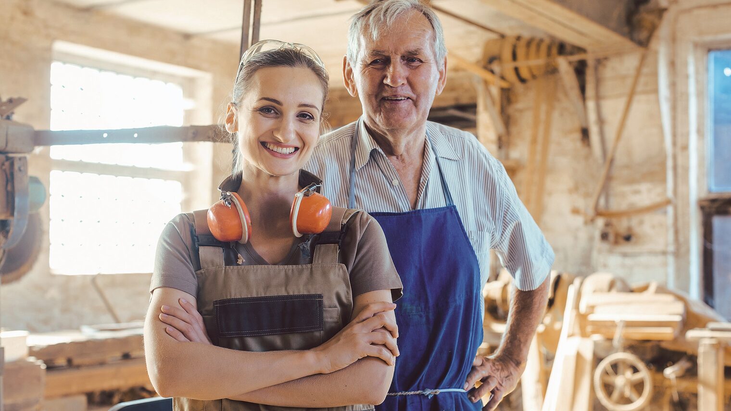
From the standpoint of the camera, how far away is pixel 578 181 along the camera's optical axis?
7.61 m

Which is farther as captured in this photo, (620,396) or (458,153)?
(620,396)

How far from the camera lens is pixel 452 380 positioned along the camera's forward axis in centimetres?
200

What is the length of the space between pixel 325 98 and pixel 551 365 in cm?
613

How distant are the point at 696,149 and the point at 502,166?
5.19m

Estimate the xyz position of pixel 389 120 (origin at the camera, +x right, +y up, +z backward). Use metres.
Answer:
(0.07, 0.24, -2.00)

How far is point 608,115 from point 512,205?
5409 mm

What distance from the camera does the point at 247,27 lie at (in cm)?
232

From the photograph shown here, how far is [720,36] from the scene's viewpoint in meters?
6.63

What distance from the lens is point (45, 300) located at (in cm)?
703

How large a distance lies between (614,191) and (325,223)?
636 cm

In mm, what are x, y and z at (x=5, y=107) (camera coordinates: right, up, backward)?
(-1379, 375, -2742)

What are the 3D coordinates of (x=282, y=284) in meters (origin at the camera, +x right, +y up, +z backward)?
(-0.17, -0.17, -1.50)

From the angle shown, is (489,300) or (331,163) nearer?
(331,163)

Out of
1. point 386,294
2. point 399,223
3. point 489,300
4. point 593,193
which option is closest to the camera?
point 386,294

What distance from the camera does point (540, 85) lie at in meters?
7.78

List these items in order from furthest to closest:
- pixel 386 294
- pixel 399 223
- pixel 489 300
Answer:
pixel 489 300 → pixel 399 223 → pixel 386 294

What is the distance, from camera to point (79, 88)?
7652mm

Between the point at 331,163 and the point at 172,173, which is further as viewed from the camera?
the point at 172,173

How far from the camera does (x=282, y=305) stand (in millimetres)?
1485

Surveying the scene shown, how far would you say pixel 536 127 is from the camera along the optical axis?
7758mm

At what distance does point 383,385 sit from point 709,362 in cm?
397

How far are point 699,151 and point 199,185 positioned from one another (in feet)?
18.1
